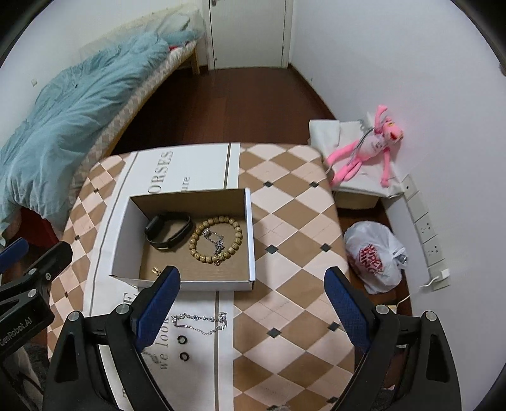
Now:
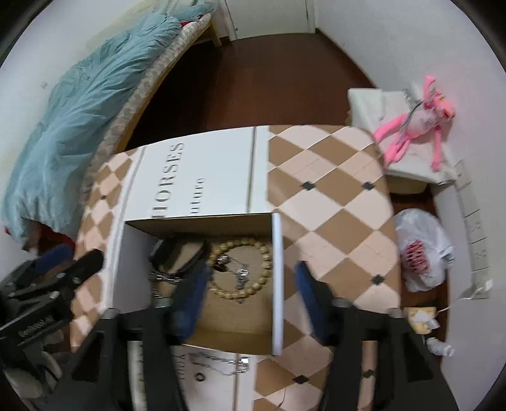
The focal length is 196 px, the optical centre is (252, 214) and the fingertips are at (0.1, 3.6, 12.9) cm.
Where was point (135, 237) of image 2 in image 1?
[135, 213]
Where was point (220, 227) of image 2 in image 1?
[203, 207]
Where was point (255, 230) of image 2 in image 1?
[229, 211]
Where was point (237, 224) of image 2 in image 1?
[216, 204]
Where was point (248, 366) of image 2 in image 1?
[226, 322]
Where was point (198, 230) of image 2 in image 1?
[185, 209]
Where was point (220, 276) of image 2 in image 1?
[202, 245]
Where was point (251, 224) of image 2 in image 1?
[227, 203]
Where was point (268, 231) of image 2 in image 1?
[240, 208]
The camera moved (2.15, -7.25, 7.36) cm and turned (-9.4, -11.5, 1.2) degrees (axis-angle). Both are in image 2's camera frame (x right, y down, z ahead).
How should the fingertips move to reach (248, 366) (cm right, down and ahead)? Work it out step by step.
In image 1: (226, 322)
Lens distortion: too large to triangulate
Estimated depth ≈ 17.6 cm
Right of the camera ≈ -0.4 cm
Down from the camera ≈ 17.6 cm
From the fingertips = (right, down, depth) − fingertips = (-0.4, 17.6, 17.6) − (0.1, 3.6, 12.9) = (-0.5, 14.0, 4.7) cm
Between the fingers? no
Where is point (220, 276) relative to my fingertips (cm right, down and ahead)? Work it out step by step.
In image 1: (202, 245)
Lens distortion: small
Corrected for the turn = (202, 245) rotated by (9.4, 11.5, -1.2) degrees = (243, 213)
Shift in y = 213 − 276 = -63 px
Pixels from centre = 213 − 214 = -1 px
Depth = (focal length × move down − pixels from centre × move ahead) ÷ shift = (196 × (-7.25) − (-1) × 7.36) ÷ (-63) = (-1421 − (-7.36)) ÷ (-63) = -1413.64 ÷ (-63) = 22.4 cm
Right of the camera ≈ -3.7 cm
Down from the camera ≈ 7.3 cm
From the fingertips = (right, down, depth) − fingertips = (-3.7, 7.3, 22.4) − (0.1, 3.6, 12.9) = (-3.8, 3.7, 9.5) cm
Between the fingers? no
